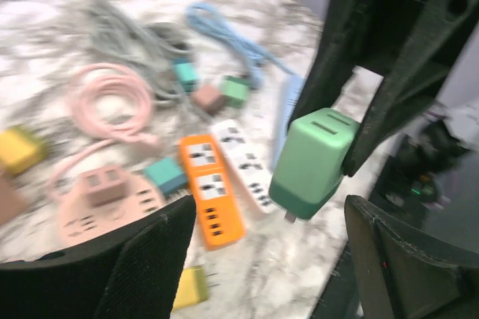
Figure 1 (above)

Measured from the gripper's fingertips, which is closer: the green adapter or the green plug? The green adapter
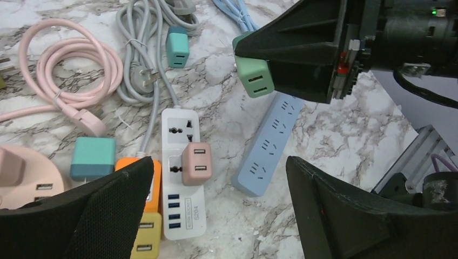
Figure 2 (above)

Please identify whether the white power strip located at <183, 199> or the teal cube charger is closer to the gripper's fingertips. The white power strip
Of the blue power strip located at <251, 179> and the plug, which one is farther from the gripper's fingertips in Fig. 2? The blue power strip
